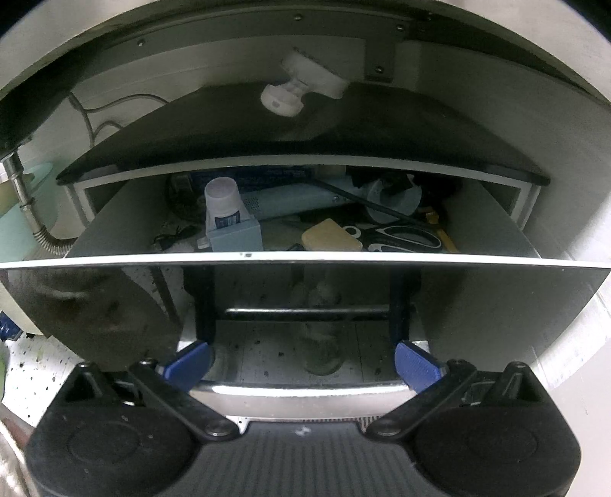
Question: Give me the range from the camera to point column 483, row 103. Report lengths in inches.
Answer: about 11.5 inches

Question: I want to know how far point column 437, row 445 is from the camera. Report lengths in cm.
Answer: about 4.9 centimeters

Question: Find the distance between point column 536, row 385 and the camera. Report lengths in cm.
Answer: about 6.3 centimeters

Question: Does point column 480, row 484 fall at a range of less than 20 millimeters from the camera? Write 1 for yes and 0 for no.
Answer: 0

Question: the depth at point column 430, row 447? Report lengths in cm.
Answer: about 4.9 centimeters

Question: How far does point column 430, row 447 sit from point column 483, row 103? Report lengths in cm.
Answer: about 44.6 centimeters

